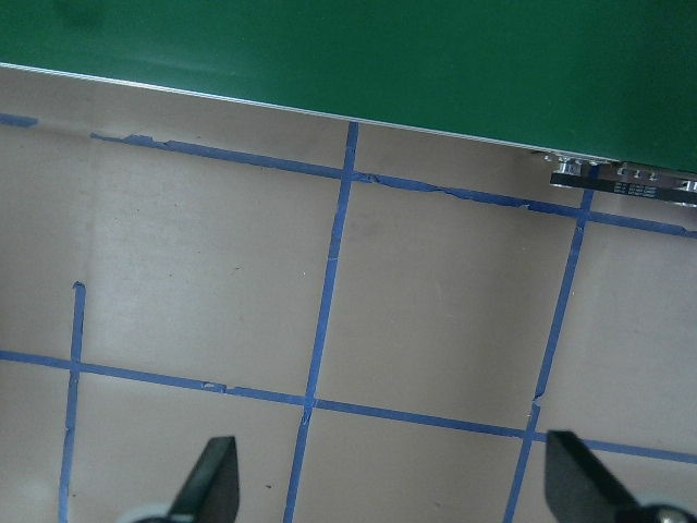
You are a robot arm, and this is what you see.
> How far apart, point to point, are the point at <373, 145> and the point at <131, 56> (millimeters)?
My estimate is 222 mm.
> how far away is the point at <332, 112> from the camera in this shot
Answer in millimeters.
I'd estimate 412 mm.
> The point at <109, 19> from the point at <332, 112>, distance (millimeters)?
192 mm
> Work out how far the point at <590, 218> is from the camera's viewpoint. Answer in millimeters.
Looks like 505 mm.
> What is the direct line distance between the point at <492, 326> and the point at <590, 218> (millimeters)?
Around 145 mm.
